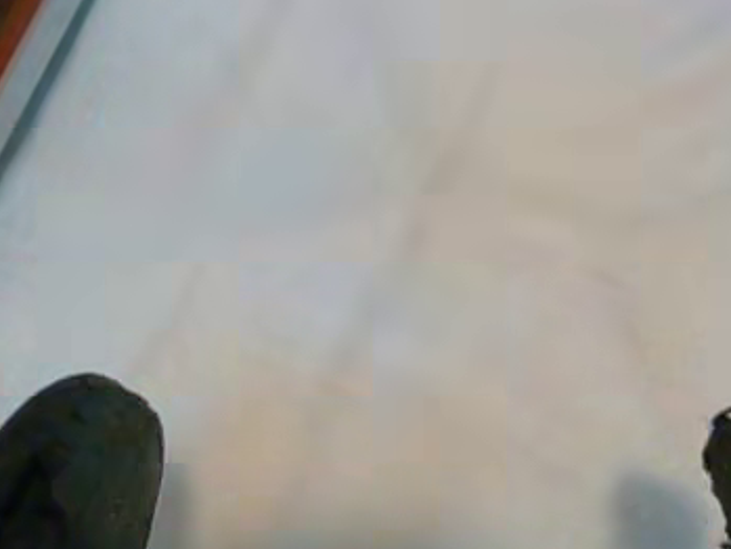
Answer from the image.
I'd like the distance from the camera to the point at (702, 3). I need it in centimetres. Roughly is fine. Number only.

19

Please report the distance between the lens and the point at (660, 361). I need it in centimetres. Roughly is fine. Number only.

15

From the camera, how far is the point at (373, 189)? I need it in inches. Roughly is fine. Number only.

6

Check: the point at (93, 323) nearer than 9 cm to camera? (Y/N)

N.

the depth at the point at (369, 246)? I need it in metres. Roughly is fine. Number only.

0.15

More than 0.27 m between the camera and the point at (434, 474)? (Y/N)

N.

